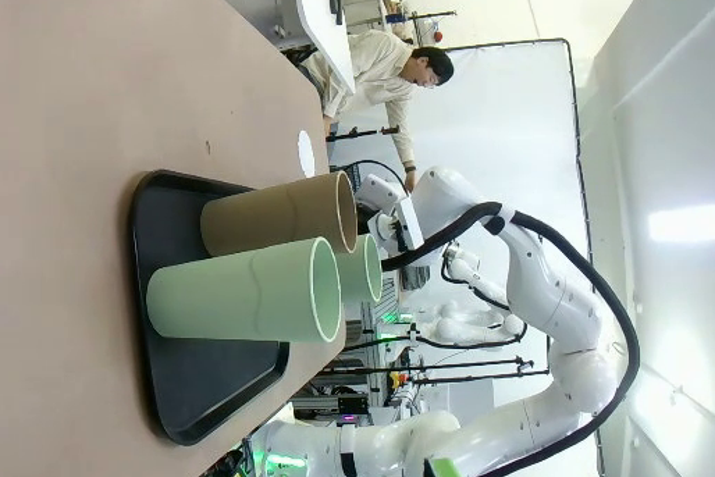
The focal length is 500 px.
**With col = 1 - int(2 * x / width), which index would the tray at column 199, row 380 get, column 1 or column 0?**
column 1

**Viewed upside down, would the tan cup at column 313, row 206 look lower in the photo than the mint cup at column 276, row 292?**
yes

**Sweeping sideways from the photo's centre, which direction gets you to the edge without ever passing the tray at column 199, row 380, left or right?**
right

